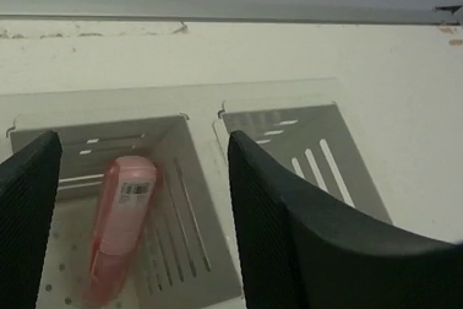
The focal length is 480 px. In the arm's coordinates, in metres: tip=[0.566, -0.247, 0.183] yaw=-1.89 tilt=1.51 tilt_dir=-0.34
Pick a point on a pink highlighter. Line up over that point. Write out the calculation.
Pink highlighter: pixel (131, 178)
Going straight down, the gripper lands at: (42, 295)
Gap right in the picture ≈ 0.017 m
Gap up in the picture ≈ 0.028 m
Picture right, in the arm's axes = (cos(yaw), sin(yaw)) = (cos(-1.89), sin(-1.89)) = (-0.314, -0.949)
Picture up, in the arm's axes = (-sin(yaw), cos(yaw)) = (0.949, -0.314)
Move = gap right * picture right + gap up * picture up = 0.017 * (-0.314, -0.949) + 0.028 * (0.949, -0.314) = (0.021, -0.025) m
Goal = tip + move = (0.566, -0.247) + (0.021, -0.025) = (0.587, -0.272) m
Length of the move = sqrt(0.021^2 + (-0.025)^2) = 0.033 m
Lined up before moving (within 0.02 m)? 0.033 >= 0.02, so no
